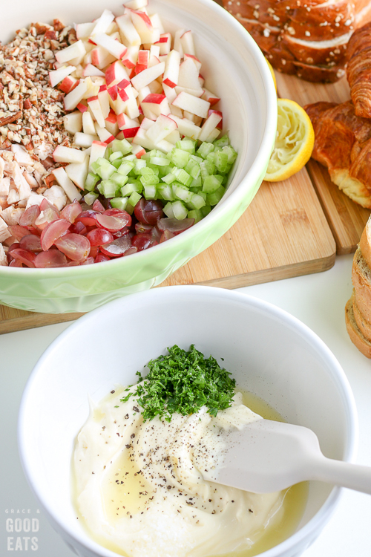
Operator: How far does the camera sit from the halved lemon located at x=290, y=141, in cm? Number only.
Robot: 54.4
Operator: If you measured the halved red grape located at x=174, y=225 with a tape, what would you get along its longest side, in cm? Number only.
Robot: 2.2
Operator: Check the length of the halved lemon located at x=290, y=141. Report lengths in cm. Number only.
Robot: 5.4
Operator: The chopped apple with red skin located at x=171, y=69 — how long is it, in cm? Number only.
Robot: 2.4
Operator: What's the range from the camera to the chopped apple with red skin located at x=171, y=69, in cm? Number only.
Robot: 50.5
